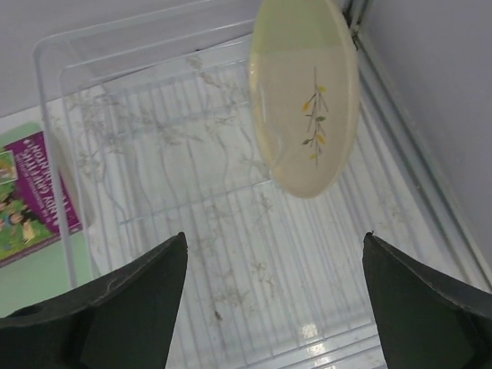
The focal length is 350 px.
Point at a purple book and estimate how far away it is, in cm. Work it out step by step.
Location: (26, 226)
Edge pixels: (26, 137), (26, 254)
Apparent size = 254 - 137 = 117 px
Physical size ~ 14.1 cm
Depth = focal length * physical size / apparent size = 350 * 14.1 / 117 = 42.2 cm
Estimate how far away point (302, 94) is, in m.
0.33
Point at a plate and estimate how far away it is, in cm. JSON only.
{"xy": [304, 81], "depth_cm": 32.7}
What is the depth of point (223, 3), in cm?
43.7
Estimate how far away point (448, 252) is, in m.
0.43
